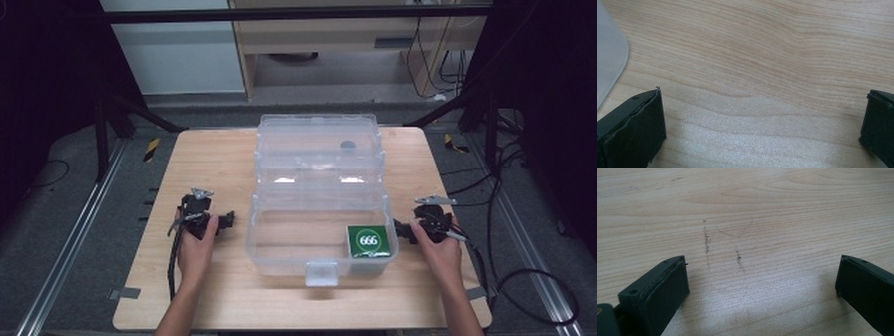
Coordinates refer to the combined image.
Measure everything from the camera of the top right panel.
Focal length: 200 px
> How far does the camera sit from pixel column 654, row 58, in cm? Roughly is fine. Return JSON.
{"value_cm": 11}
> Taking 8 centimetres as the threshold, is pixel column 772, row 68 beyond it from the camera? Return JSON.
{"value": true}
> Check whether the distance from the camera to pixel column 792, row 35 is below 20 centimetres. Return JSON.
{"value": true}
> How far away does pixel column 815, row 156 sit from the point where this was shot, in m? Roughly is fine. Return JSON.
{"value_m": 0.09}
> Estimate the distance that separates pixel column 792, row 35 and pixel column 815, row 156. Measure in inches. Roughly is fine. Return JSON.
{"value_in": 3}
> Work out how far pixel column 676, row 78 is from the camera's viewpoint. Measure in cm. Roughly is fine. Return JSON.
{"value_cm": 11}
